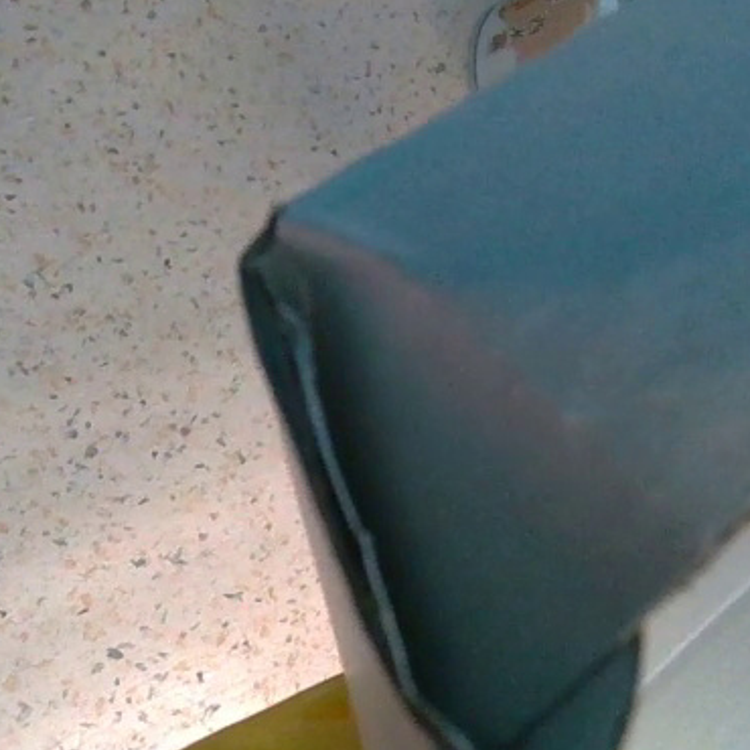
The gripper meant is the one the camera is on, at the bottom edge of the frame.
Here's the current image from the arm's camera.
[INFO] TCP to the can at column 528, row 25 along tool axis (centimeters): 27.1
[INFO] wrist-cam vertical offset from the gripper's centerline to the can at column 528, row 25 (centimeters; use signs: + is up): +7.5
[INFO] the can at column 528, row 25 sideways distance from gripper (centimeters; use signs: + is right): +4.4
